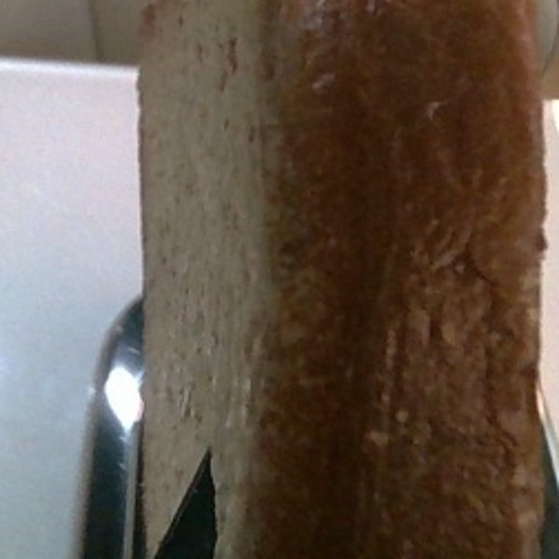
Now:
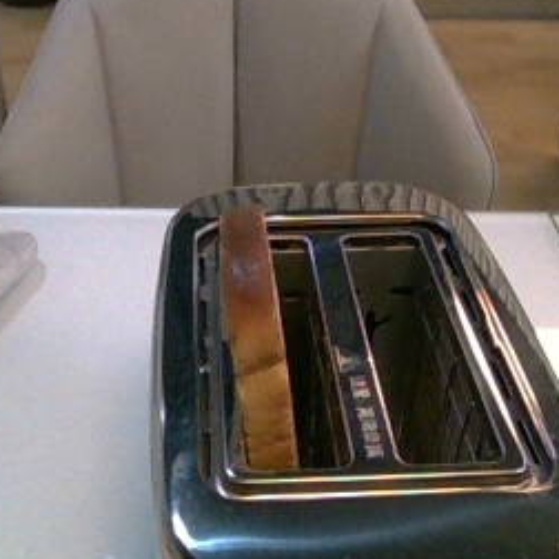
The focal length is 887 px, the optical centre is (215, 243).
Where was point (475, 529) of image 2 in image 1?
out of view
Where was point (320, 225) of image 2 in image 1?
hidden
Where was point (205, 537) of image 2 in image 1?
out of view
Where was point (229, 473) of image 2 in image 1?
out of view
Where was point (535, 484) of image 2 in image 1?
out of view
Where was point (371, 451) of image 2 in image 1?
out of view
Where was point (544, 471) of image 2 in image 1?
out of view
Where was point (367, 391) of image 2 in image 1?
out of view
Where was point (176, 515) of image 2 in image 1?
out of view
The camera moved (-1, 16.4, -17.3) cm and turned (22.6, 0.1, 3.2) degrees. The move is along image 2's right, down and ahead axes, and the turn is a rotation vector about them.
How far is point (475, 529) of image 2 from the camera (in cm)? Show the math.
Same point in image 1: out of view, so can't triangulate
Depth: about 28.0 cm
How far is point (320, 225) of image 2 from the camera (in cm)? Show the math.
Same point in image 1: hidden, so can't triangulate
Depth: about 43.5 cm
